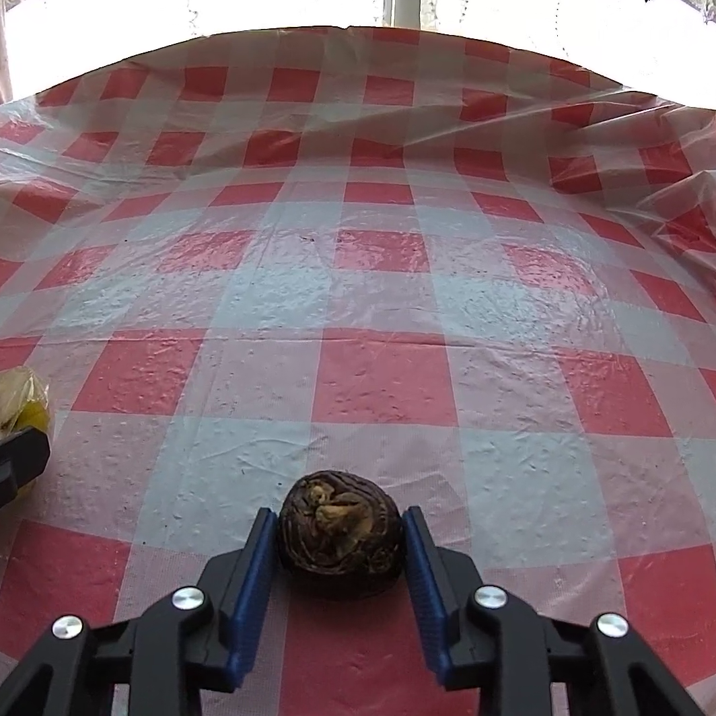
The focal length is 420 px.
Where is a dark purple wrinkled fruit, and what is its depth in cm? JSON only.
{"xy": [341, 527], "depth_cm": 10.8}
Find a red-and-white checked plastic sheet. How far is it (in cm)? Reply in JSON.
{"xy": [550, 302], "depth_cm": 21.3}
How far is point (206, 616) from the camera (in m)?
0.074
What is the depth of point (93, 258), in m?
0.257
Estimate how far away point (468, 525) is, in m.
0.130
